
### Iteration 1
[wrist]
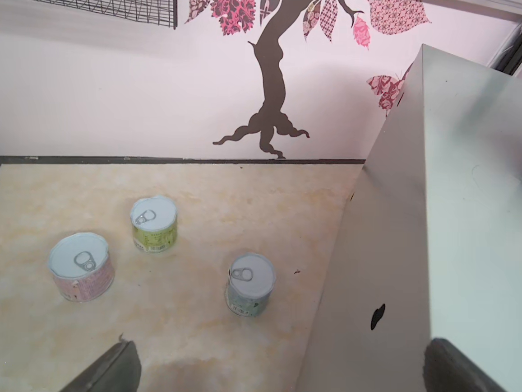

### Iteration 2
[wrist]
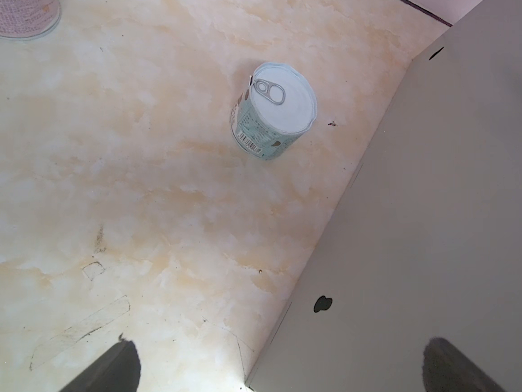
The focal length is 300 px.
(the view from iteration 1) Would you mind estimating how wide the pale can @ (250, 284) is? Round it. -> 7 cm
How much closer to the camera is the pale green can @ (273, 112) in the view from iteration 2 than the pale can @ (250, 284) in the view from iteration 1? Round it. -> 17 cm
